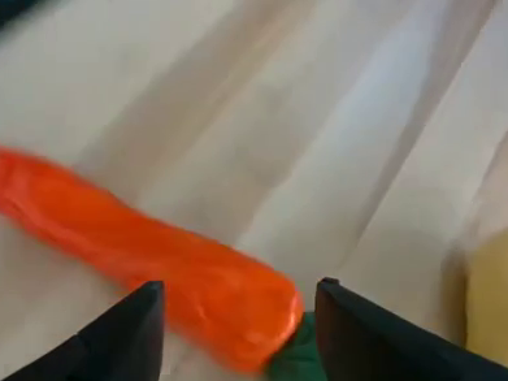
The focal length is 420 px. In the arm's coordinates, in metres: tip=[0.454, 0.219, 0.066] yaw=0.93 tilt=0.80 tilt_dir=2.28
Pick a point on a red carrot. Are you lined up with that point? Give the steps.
Red carrot: at (233, 301)
Spot straight below the gripper: (212, 338)
Gap right in the picture: about 0.005 m
Gap up in the picture: about 0.011 m
Picture right, in the arm's axes = (cos(yaw), sin(yaw)) = (cos(0.93), sin(0.93)) = (0.598, 0.802)
Picture up, in the arm's axes = (-sin(yaw), cos(yaw)) = (-0.802, 0.598)
Move = gap right * picture right + gap up * picture up = 0.005 * (0.598, 0.802) + 0.011 * (-0.802, 0.598) = (-0.006, 0.011) m
Goal = tip + move = (0.454, 0.219) + (-0.006, 0.011) = (0.448, 0.230) m
Distance to move = sqrt((-0.006)^2 + 0.011^2) = 0.013 m
Lined up (within 0.02 m)? 0.013 < 0.02, so yes
